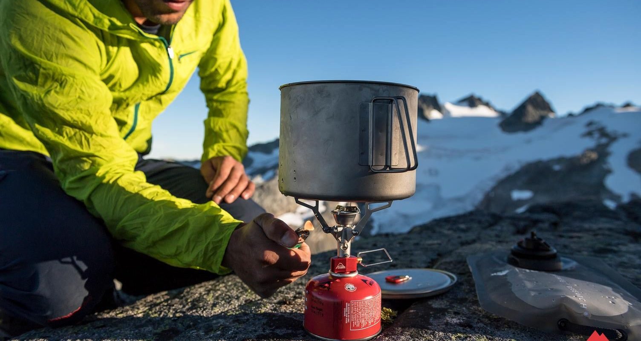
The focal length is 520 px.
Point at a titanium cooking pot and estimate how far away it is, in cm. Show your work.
Location: (347, 141)
Opposite edges: (281, 140), (415, 142)
Apparent size = √((415 − 281)² + (142 − 140)²) = 134 px
Physical size ≈ 14.9 cm
Depth = focal length × physical size ÷ apparent size = 520 × 14.9 ÷ 134 = 57.8 cm
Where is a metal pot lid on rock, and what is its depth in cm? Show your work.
Location: (413, 282)
Opposite edges: (368, 275), (456, 282)
Apparent size = √((456 − 368)² + (282 − 275)²) = 88 px
Physical size ≈ 13.5 cm
Depth = focal length × physical size ÷ apparent size = 520 × 13.5 ÷ 88 = 79.8 cm
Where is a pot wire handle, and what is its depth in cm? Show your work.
Location: (389, 138)
Opposite edges: (393, 96), (395, 172)
Apparent size = √((395 − 393)² + (172 − 96)²) = 76 px
Physical size ≈ 8.3 cm
Depth = focal length × physical size ÷ apparent size = 520 × 8.3 ÷ 76 = 56.8 cm
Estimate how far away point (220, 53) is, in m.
1.03
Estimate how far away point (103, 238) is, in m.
0.77
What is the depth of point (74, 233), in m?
0.74
